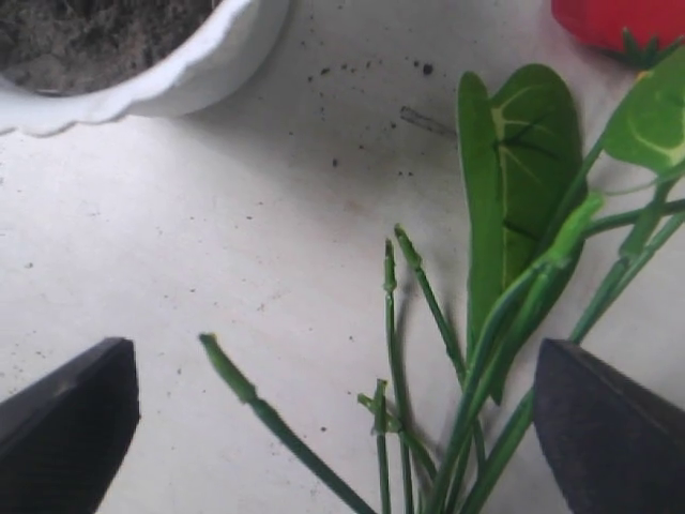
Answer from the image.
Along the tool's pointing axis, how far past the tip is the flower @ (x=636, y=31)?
Approx. 8.5cm.
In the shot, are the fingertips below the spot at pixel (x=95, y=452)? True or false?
False.
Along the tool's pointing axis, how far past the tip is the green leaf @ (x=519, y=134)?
Approx. 6.5cm.
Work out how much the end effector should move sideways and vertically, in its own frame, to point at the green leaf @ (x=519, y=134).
Go 5.7cm to the right and 4.3cm up.
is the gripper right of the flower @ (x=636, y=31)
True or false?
False.
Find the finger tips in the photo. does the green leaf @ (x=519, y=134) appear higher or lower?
The green leaf @ (x=519, y=134) is higher in the photo.
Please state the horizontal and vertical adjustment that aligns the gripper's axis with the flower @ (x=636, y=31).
The gripper should go 9.9cm to the right and 7.3cm up.
